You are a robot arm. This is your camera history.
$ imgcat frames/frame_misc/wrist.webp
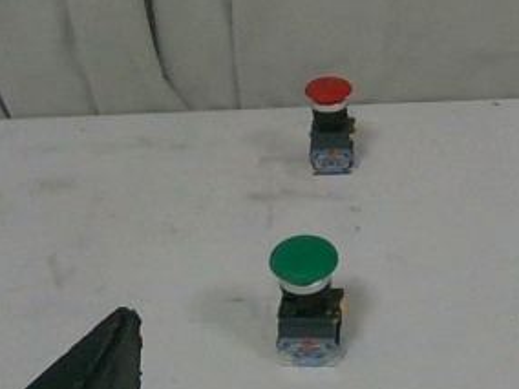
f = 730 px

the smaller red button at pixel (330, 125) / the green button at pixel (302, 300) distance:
214 mm
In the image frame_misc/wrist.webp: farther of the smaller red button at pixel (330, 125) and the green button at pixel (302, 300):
The smaller red button
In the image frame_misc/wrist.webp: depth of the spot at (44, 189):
633 mm
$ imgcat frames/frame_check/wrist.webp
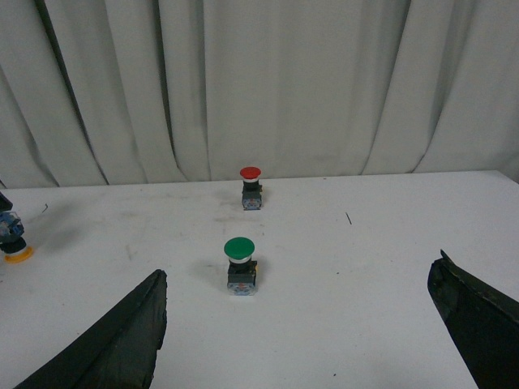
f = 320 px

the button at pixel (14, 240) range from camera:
486 mm
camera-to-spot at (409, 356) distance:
350 mm
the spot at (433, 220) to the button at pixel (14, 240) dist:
686 mm
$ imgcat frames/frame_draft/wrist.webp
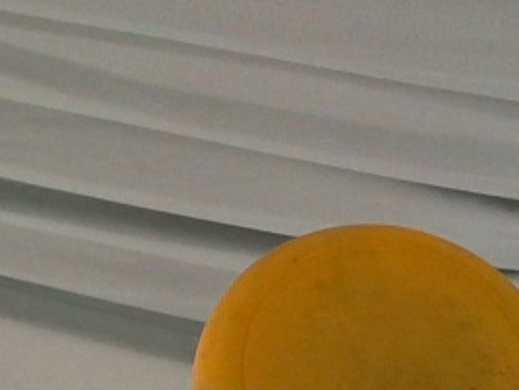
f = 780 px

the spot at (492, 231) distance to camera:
605 mm
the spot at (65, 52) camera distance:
478 mm
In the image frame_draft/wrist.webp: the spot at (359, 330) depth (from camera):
75 mm
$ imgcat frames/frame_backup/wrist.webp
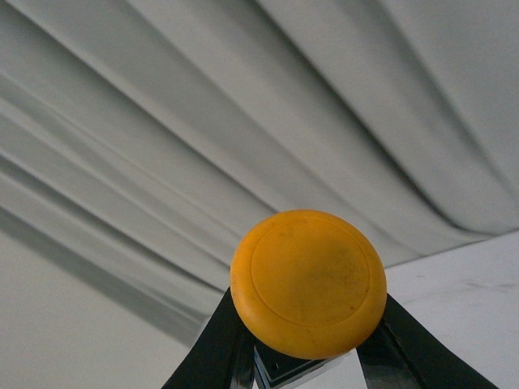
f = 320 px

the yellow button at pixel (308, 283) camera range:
70 mm
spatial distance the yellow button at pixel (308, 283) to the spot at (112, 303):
892 mm
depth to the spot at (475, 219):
356 mm
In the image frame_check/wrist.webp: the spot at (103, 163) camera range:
668 mm
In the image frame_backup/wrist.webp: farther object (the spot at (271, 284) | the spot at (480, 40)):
The spot at (480, 40)
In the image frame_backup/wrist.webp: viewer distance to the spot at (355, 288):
70 mm
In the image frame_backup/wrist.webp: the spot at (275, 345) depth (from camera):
66 mm
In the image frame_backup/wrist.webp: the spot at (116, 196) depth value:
545 mm
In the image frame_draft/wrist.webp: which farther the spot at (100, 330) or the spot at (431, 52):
The spot at (100, 330)
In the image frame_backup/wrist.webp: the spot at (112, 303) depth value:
831 mm
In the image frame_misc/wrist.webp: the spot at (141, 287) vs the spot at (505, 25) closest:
The spot at (141, 287)
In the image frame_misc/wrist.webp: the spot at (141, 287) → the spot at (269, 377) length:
126 mm
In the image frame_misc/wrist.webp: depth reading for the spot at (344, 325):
462 mm
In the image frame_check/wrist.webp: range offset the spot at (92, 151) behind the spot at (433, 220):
91 mm
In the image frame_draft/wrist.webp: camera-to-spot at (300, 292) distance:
77 mm
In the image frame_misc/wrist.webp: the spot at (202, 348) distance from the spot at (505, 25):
391 mm
